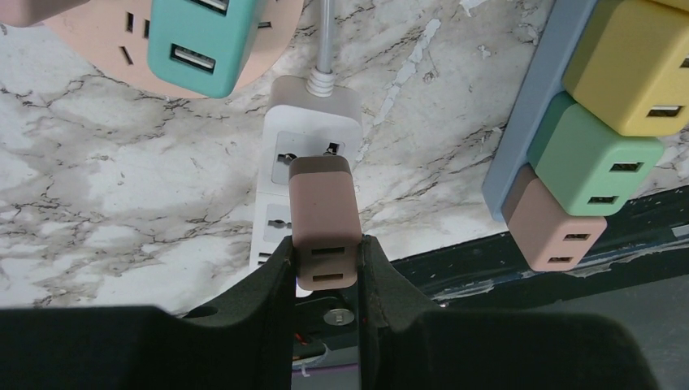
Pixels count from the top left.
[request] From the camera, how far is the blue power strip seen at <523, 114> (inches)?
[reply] 7.5 in.
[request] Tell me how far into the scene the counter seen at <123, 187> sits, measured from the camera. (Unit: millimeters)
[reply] 229 mm.
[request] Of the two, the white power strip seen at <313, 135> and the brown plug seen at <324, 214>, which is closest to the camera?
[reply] The brown plug.
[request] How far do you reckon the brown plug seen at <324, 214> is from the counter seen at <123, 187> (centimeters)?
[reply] 17.0 cm.
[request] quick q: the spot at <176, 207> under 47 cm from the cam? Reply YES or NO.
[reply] YES.
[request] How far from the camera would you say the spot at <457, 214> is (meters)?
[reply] 0.261 m.
